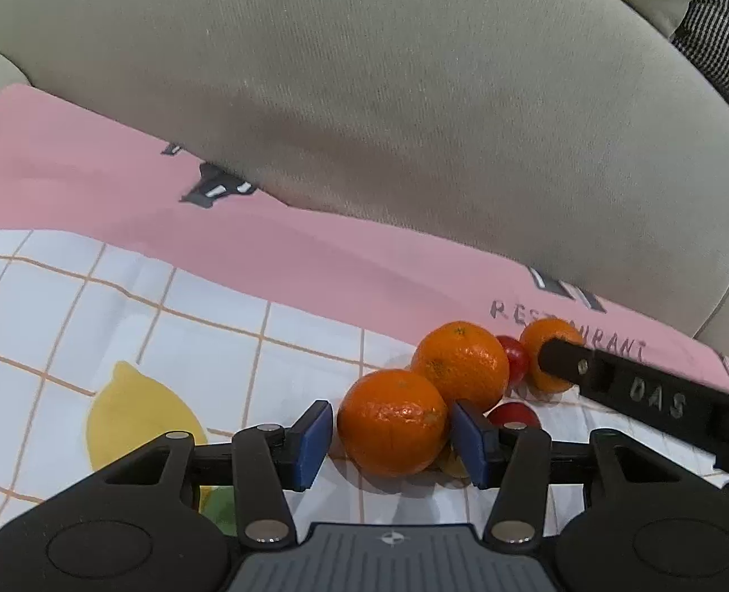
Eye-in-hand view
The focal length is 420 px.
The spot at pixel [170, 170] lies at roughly 23.9 centimeters from the camera.
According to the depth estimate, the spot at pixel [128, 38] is 22.8 centimeters from the camera.
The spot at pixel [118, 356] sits 14.7 centimeters from the camera.
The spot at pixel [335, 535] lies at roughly 6.0 centimeters from the camera.
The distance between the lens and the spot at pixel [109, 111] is 25.3 centimeters.
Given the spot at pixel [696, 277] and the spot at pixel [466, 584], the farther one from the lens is the spot at pixel [696, 277].
